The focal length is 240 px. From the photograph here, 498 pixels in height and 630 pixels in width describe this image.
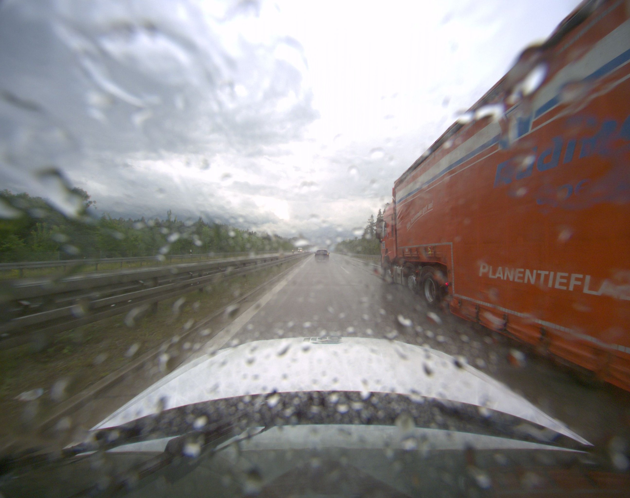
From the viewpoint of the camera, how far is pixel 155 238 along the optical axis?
1059 inches

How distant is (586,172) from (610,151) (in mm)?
255

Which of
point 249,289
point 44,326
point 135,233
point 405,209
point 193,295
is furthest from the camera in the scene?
point 135,233

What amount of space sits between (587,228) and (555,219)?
35 cm

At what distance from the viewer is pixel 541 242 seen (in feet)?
9.94

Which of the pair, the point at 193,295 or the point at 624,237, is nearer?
the point at 624,237

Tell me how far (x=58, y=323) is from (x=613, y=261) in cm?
635

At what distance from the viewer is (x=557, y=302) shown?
111 inches

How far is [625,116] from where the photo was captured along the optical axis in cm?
218

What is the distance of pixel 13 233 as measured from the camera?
14686 mm

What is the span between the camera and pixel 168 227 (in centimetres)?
2921

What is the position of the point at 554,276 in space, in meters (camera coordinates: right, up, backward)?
(2.87, -0.35, -2.88)

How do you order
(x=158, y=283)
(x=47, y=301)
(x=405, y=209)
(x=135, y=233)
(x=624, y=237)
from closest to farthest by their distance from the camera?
(x=624, y=237) < (x=47, y=301) < (x=158, y=283) < (x=405, y=209) < (x=135, y=233)

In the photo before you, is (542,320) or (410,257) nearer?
(542,320)

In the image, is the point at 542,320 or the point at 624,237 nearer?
the point at 624,237

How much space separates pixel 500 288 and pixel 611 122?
233 cm

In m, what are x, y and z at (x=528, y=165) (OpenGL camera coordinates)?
(2.82, 1.08, -3.17)

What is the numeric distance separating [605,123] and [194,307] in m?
7.42

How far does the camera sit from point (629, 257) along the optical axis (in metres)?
2.17

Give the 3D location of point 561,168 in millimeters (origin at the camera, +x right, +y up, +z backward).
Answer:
(2814, 908, -2737)

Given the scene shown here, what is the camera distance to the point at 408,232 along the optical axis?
7388 millimetres

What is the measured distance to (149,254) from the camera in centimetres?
2666

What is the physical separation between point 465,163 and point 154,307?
23.2ft
